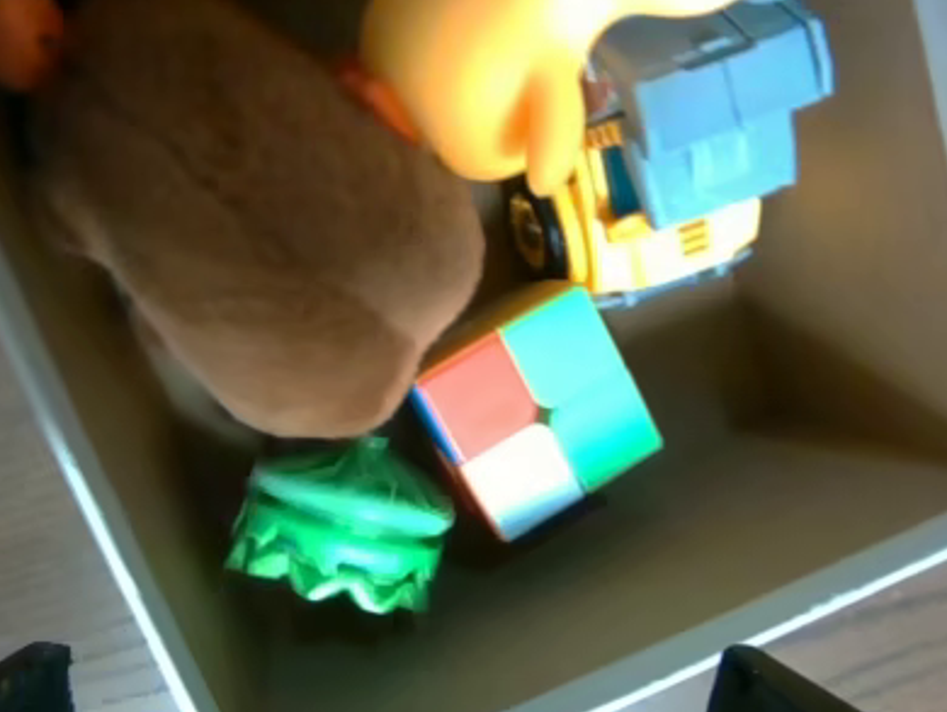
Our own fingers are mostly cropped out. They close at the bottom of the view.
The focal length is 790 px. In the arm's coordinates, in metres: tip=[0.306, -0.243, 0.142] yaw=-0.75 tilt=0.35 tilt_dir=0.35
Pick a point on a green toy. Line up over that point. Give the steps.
Green toy: pixel (333, 530)
Spot straight below the gripper: (307, 490)
Offset right in the image ≈ 0.007 m
Offset up in the image ≈ -0.010 m
Image right, in the arm's axes = (cos(yaw), sin(yaw)) = (cos(-0.75), sin(-0.75)) = (0.732, -0.682)
Image up, in the arm's axes = (-sin(yaw), cos(yaw)) = (0.682, 0.732)
Move = offset right × image right + offset up × image up = 0.007 × (0.732, -0.682) + (-0.010) × (0.682, 0.732) = (-0.002, -0.012) m
New position = tip + move = (0.306, -0.243) + (-0.002, -0.012) = (0.304, -0.255) m
Length of the move = √((-0.002)² + (-0.012)²) = 0.012 m
Lined up before the move (within 0.02 m)? 0.012 < 0.02, so yes
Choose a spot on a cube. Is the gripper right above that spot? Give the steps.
Cube: pixel (535, 409)
Spot straight below the gripper: (307, 490)
Offset right in the image ≈ 0.056 m
Offset up in the image ≈ 0.019 m
Image right, in the arm's axes = (cos(yaw), sin(yaw)) = (cos(-0.75), sin(-0.75)) = (0.732, -0.682)
Image up, in the arm's axes = (-sin(yaw), cos(yaw)) = (0.682, 0.732)
Move = offset right × image right + offset up × image up = 0.056 × (0.732, -0.682) + 0.019 × (0.682, 0.732) = (0.054, -0.024) m
New position = tip + move = (0.306, -0.243) + (0.054, -0.024) = (0.360, -0.267) m
Length of the move = √(0.054² + (-0.024)²) = 0.059 m
Lined up (within 0.02 m)? 0.059 ≥ 0.02, so no
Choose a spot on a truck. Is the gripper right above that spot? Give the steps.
Truck: pixel (681, 151)
Spot straight below the gripper: (307, 490)
Offset right in the image ≈ 0.078 m
Offset up in the image ≈ 0.079 m
Image right, in the arm's axes = (cos(yaw), sin(yaw)) = (cos(-0.75), sin(-0.75)) = (0.732, -0.682)
Image up, in the arm's axes = (-sin(yaw), cos(yaw)) = (0.682, 0.732)
Move = offset right × image right + offset up × image up = 0.078 × (0.732, -0.682) + 0.079 × (0.682, 0.732) = (0.111, 0.005) m
New position = tip + move = (0.306, -0.243) + (0.111, 0.005) = (0.417, -0.238) m
Length of the move = √(0.111² + 0.005²) = 0.111 m
Lined up (within 0.02 m)? 0.111 ≥ 0.02, so no
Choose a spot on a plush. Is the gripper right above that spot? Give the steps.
Plush: pixel (265, 239)
Spot straight below the gripper: (307, 490)
Offset right in the image ≈ -0.011 m
Offset up in the image ≈ 0.057 m
Image right, in the arm's axes = (cos(yaw), sin(yaw)) = (cos(-0.75), sin(-0.75)) = (0.732, -0.682)
Image up, in the arm's axes = (-sin(yaw), cos(yaw)) = (0.682, 0.732)
Move = offset right × image right + offset up × image up = -0.011 × (0.732, -0.682) + 0.057 × (0.682, 0.732) = (0.031, 0.049) m
New position = tip + move = (0.306, -0.243) + (0.031, 0.049) = (0.337, -0.194) m
Length of the move = √(0.031² + 0.049²) = 0.058 m
Lined up (within 0.02 m)? 0.058 ≥ 0.02, so no
